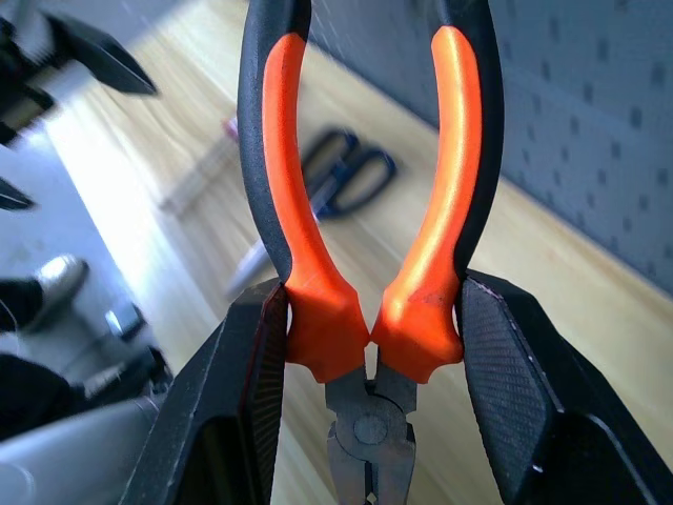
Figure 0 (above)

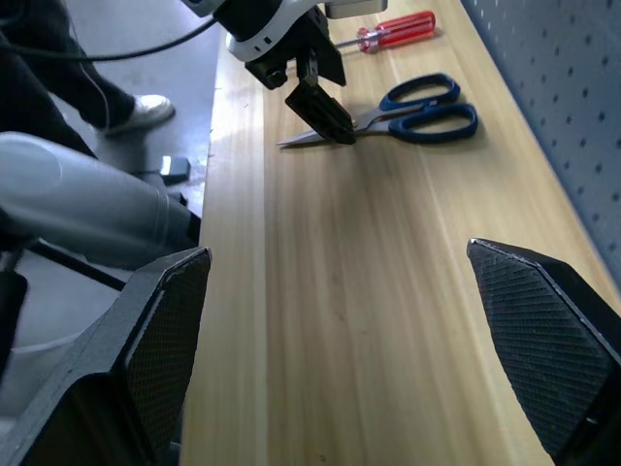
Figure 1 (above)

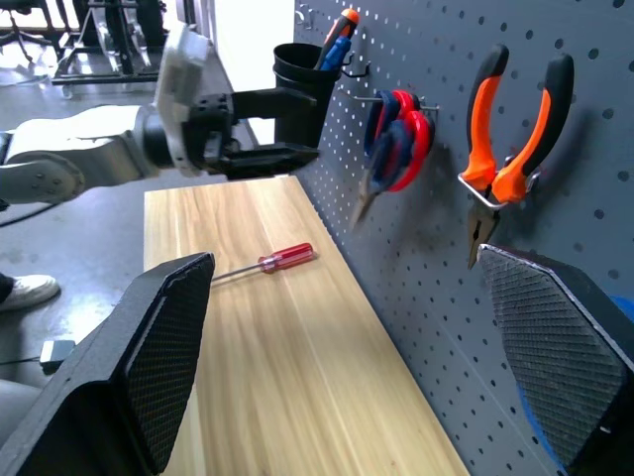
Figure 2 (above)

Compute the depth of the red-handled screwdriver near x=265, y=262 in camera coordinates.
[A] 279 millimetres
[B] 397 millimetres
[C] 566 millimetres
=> [C]
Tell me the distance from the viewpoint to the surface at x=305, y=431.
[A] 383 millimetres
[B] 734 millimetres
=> [A]
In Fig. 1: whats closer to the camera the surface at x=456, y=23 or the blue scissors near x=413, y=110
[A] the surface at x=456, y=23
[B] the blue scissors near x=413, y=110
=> [B]
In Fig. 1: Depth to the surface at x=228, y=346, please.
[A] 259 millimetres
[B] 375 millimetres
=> [A]
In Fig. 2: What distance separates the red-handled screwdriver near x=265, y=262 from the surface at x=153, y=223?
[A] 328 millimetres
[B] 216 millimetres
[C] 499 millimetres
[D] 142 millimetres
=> [B]
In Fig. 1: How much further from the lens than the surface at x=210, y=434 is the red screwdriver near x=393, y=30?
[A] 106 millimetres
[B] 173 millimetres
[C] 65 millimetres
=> [B]
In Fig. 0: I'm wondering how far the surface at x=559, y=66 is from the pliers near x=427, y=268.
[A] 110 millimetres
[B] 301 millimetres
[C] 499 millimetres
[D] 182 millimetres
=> [D]
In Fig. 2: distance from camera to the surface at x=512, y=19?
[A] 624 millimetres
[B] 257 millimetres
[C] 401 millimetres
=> [B]
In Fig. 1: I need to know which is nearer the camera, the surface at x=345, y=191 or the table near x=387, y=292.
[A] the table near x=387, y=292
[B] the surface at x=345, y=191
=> [A]
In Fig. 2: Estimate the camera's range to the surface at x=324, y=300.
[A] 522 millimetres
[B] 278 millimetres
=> [A]
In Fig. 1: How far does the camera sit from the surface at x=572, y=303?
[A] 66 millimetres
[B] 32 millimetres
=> [A]
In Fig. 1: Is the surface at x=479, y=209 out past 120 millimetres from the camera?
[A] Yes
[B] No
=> [A]
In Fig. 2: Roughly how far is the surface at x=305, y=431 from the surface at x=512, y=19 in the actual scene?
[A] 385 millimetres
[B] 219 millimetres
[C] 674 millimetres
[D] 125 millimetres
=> [A]
